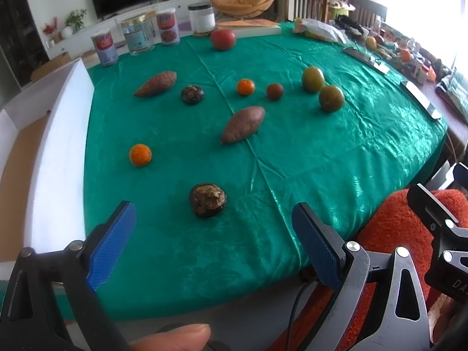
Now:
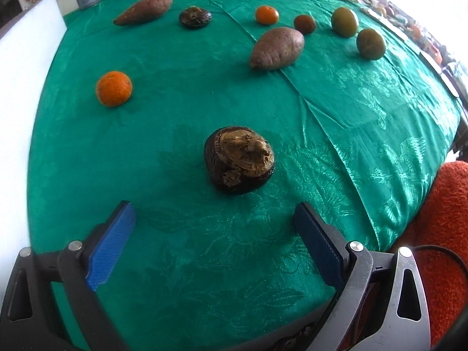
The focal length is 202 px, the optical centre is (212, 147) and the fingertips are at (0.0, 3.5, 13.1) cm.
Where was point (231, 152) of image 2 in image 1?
[200, 197]
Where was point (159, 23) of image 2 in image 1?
[167, 96]
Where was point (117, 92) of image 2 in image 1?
[143, 159]
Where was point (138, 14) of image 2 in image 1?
[152, 89]
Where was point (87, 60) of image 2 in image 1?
[118, 126]
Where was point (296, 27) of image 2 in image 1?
[267, 96]
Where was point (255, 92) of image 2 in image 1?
[226, 157]
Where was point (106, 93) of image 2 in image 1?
[136, 159]
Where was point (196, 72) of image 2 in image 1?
[191, 144]
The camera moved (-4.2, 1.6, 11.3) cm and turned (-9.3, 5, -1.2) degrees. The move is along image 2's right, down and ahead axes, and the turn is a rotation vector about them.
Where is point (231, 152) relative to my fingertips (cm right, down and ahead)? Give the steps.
Match in image 1: (200, 197)
Lens distortion: small
With the camera's turn undone = (200, 197) rotated by (9.3, -5, 1.2) degrees = (182, 163)
Shift in x = 182 − 231 = -49 px
Pixels from centre = 182 − 212 = -30 px
Depth = (focal length × move right − pixels from centre × move ahead) ÷ shift = (202 × (-4.2) − (-30) × 11.3) ÷ (-49) = (-848.4 − (-339)) ÷ (-49) = -509.4 ÷ (-49) = 10.4 cm
Right of the camera = (x − centre x) × depth ÷ focal length = (231 − 212) × 10.4 ÷ 202 = 1.0 cm
Down from the camera = (y − centre y) × depth ÷ focal length = (152 − 147) × 10.4 ÷ 202 = 0.3 cm
Offset = (right, down, depth) − fingertips = (1.0, 0.3, 10.4) − (0.0, 3.5, 13.1) = (1.0, -3.2, -2.7) cm
Between the fingers? no
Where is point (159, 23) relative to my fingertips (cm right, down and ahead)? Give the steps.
Match in image 1: (167, 96)
Lens distortion: too large to triangulate
Depth ≈ 24.4 cm
Right of the camera ≈ -7.7 cm
Down from the camera ≈ -17.9 cm
Offset = (right, down, depth) − fingertips = (-7.7, -17.9, 24.4) − (0.0, 3.5, 13.1) = (-7.7, -21.4, 11.3) cm
Between the fingers? no
